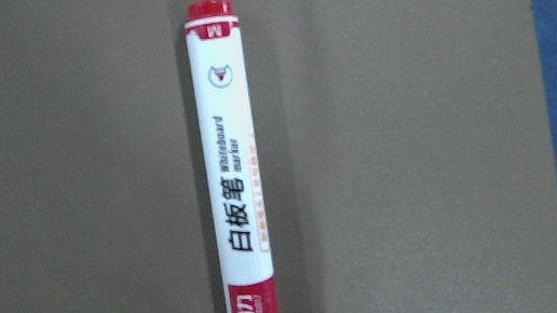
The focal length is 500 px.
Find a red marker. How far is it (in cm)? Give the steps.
Position in the image: (212, 27)
Edges: (208, 186), (260, 179)
Span in pixels = sqrt((260 - 208)^2 + (186 - 179)^2) = 52 px
Actual span: about 1.5 cm
Distance from the camera = focal length * actual span / span in pixels = 500 * 1.5 / 52 = 14.4 cm
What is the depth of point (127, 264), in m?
0.152
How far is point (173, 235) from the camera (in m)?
0.153
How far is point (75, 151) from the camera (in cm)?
15.0
